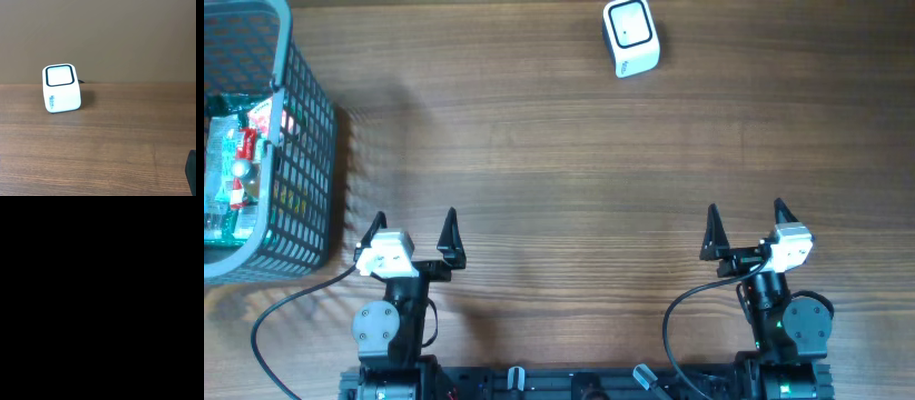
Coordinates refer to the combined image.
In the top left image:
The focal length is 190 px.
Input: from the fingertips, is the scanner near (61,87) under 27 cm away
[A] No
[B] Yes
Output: A
